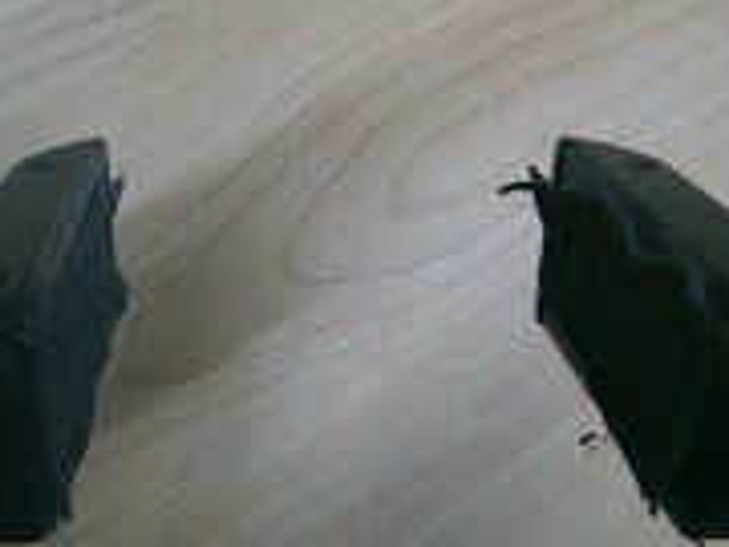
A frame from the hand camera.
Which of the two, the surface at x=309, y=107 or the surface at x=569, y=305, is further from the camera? surface at x=309, y=107
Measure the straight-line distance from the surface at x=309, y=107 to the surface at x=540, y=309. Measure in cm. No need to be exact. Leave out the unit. 5
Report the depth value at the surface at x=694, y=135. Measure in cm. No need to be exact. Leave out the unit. 17
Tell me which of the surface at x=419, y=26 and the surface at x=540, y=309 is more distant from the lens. surface at x=419, y=26
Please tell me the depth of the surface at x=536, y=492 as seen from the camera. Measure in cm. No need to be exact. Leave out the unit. 16
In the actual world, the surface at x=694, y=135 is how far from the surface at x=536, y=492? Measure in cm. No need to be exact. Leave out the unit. 7
